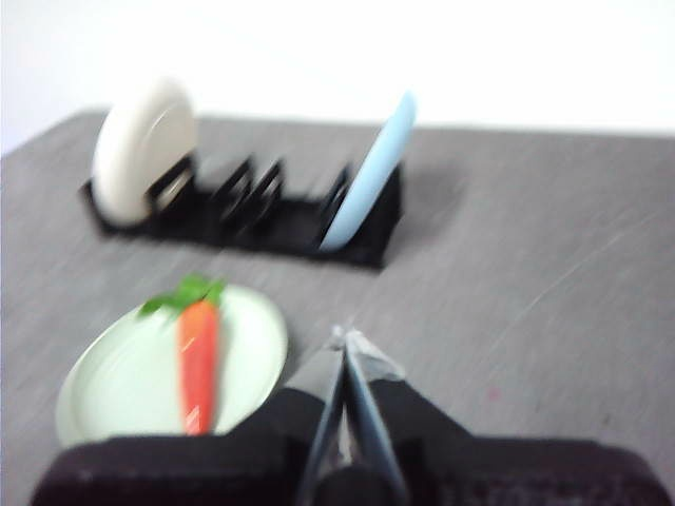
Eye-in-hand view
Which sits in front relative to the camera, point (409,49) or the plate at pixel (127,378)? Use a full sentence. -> The nearer to the camera, of point (409,49) and the plate at pixel (127,378), is the plate at pixel (127,378).
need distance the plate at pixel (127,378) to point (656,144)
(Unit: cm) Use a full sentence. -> The distance of the plate at pixel (127,378) from point (656,144) is about 77 cm.
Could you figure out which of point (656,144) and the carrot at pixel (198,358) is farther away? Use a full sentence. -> For point (656,144) versus the carrot at pixel (198,358), the deeper object is point (656,144).
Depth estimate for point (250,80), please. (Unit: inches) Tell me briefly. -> Along the camera's viewing axis, point (250,80) is 35 in out.
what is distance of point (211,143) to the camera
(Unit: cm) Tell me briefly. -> Point (211,143) has a depth from the camera of 85 cm.
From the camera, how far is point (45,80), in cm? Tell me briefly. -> Along the camera's viewing axis, point (45,80) is 100 cm out.
